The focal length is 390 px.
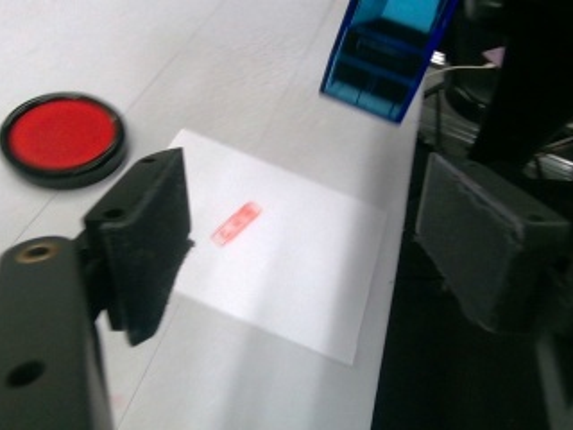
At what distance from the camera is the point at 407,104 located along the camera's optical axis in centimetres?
12.6

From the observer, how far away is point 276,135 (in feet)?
0.90

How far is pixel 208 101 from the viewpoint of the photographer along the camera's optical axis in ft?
0.92

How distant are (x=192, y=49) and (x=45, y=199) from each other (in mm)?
168

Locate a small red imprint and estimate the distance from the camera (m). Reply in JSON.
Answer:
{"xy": [237, 223], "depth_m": 0.229}

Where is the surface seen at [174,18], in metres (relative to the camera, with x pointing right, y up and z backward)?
(-0.095, 0.167, -0.326)

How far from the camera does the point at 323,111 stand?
0.30 metres

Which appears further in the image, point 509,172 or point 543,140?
point 543,140

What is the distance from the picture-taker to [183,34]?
31.6 centimetres

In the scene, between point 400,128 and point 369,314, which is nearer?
point 369,314

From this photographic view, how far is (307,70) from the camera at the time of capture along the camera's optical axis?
324 millimetres

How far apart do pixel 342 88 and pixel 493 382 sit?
180 mm

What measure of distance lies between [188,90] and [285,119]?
2.91 inches

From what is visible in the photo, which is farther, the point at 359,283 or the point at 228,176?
the point at 228,176

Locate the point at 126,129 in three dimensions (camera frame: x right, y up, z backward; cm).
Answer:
(-10.4, 5.5, -25.0)

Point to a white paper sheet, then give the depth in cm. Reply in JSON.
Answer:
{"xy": [294, 257], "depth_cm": 22.5}

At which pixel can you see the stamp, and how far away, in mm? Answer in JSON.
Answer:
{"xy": [387, 47], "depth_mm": 120}

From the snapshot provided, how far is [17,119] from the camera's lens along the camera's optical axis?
22.2 centimetres

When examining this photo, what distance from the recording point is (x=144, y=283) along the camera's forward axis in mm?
83

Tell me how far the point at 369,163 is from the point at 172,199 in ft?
0.67
